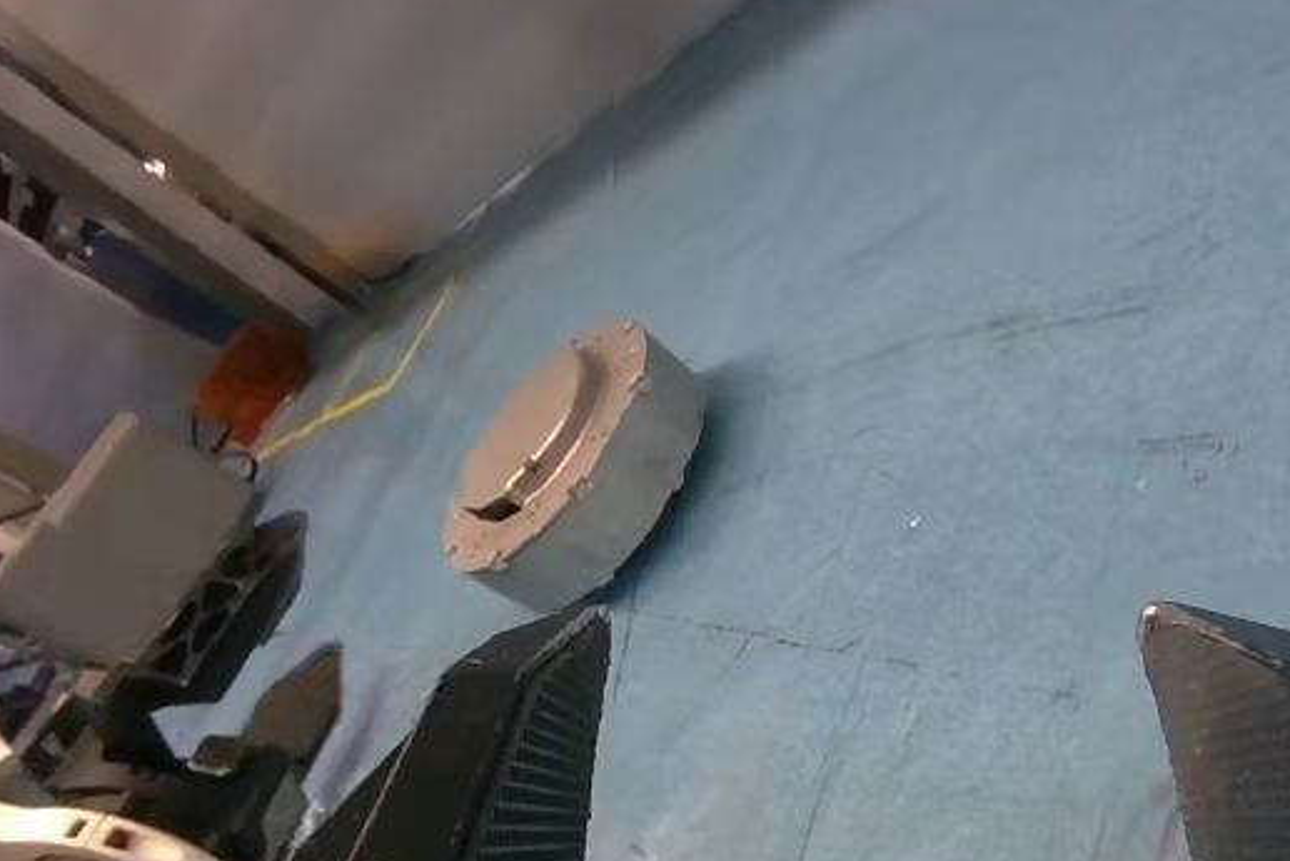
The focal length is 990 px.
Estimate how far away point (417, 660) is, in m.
0.378
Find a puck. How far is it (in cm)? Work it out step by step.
Pixel: (572, 460)
Edges: (494, 591), (660, 342)
Apparent size = √((660 - 494)² + (591 - 342)²) = 299 px
True size ≈ 8.9 cm
Depth = focal length × true size / apparent size = 990 × 8.9 / 299 = 29.5 cm
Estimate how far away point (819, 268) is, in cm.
32.0
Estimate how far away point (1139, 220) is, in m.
0.221
